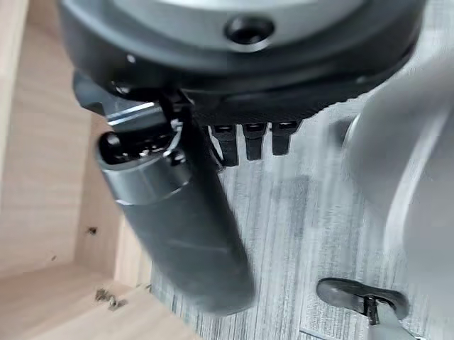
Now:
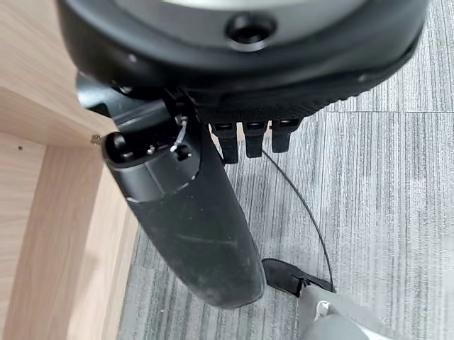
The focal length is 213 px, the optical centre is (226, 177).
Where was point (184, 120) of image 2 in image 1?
on the gripper
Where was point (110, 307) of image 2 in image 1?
hidden
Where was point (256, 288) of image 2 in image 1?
on the gripper
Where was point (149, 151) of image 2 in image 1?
on the gripper
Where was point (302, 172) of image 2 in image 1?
hidden
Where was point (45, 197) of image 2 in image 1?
hidden
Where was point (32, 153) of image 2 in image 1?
hidden
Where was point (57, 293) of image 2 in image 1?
hidden
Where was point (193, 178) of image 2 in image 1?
moved
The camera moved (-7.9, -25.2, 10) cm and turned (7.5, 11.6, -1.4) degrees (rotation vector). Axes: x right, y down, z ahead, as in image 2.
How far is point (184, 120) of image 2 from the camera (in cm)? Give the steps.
Match in image 1: it moves with the camera, so can't triangulate
Depth by eye ≈ 6.5 cm
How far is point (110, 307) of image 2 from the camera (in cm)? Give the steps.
Match in image 1: hidden, so can't triangulate
Depth by eye ≈ 54.5 cm
